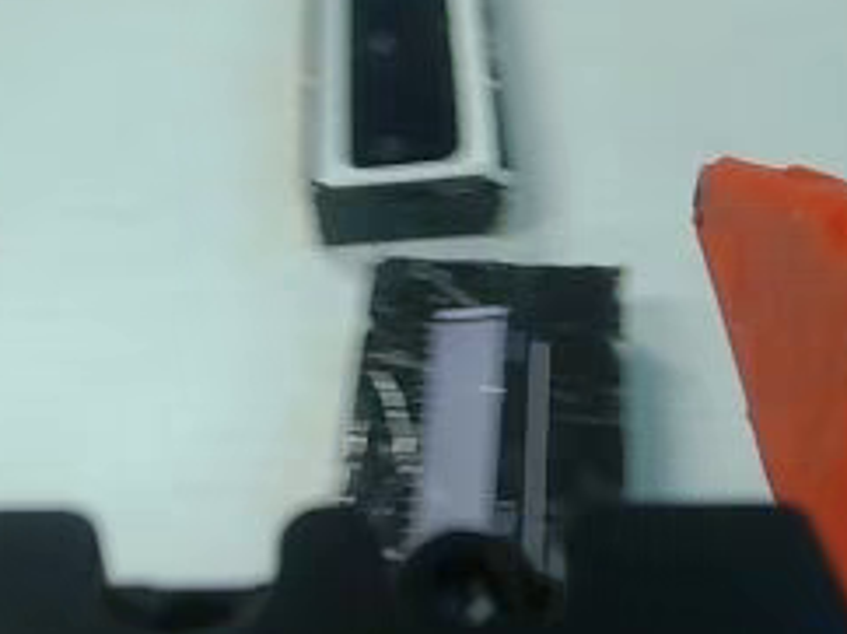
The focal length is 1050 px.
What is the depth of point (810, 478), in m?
0.096
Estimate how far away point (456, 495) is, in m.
0.210
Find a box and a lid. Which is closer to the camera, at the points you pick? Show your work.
Box: pixel (327, 148), depth ≈ 27.8 cm
Lid: pixel (484, 411), depth ≈ 22.0 cm
Depths: 22.0 < 27.8
Closer: lid
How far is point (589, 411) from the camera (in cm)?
21.9
